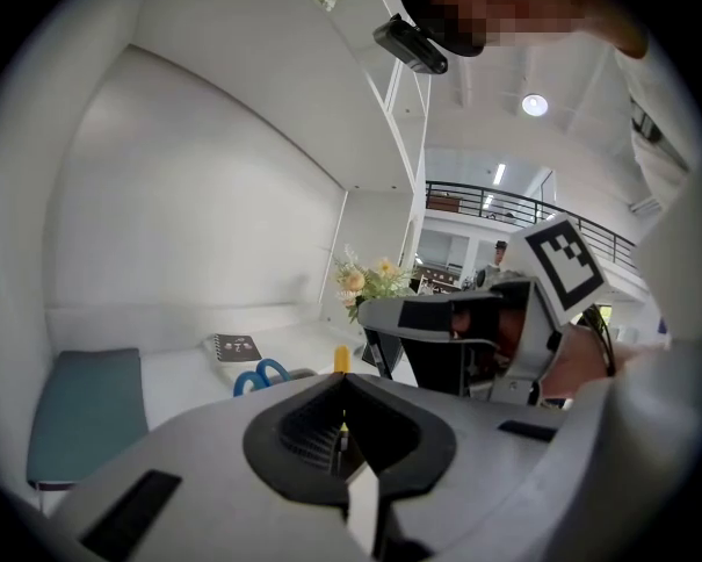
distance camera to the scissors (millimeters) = 119
